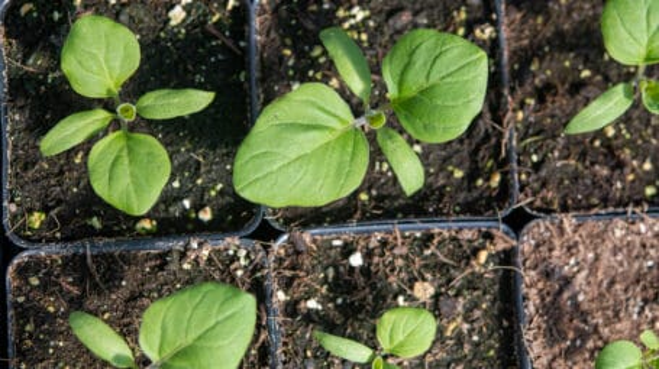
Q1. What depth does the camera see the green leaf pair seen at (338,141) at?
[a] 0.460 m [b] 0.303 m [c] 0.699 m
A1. [b] 0.303 m

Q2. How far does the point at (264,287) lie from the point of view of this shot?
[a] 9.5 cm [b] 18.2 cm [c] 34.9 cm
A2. [c] 34.9 cm

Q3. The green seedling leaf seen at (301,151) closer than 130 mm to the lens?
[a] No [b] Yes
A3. [a] No

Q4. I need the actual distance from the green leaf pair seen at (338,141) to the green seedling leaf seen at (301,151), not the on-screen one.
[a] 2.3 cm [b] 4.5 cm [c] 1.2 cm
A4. [c] 1.2 cm

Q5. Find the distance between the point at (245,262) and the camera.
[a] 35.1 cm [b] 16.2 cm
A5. [a] 35.1 cm

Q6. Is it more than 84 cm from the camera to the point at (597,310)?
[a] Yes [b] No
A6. [b] No

